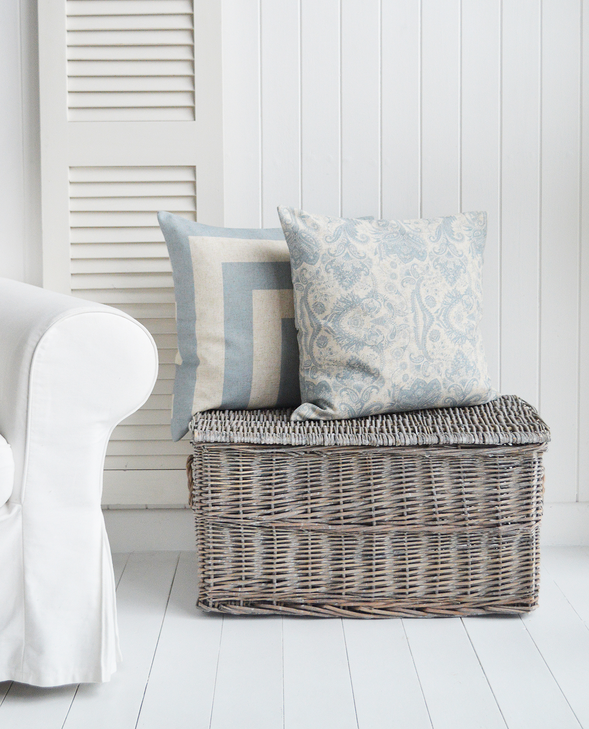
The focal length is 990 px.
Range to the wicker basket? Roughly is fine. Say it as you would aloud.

Seven feet.

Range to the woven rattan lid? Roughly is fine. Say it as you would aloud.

Seven feet.

